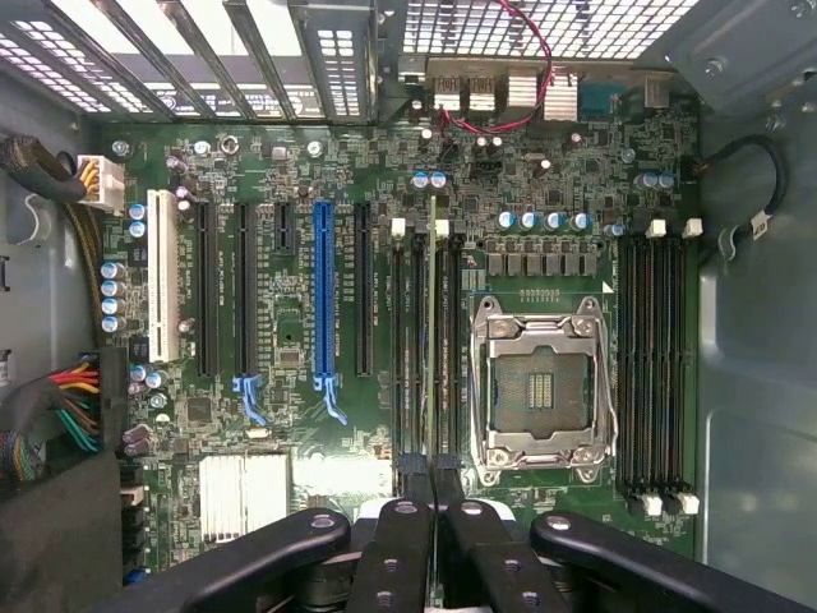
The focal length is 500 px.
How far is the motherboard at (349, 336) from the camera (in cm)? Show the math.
Physical span: about 31.6 cm
Endpoints: (117, 344), (696, 326)
Apparent span = sqrt((696 - 117)^2 + (344 - 326)^2) = 579 px
Distance = focal length * physical span / apparent span = 500 * 31.6 / 579 = 27.3 cm
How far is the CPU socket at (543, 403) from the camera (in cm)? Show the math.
Physical span: about 8.3 cm
Endpoints: (541, 314), (545, 467)
Apparent span = sqrt((545 - 541)^2 + (467 - 314)^2) = 153 px
Distance = focal length * physical span / apparent span = 500 * 8.3 / 153 = 27.1 cm
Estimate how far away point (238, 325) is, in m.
0.27
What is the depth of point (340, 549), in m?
0.10
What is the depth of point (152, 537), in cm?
26.7
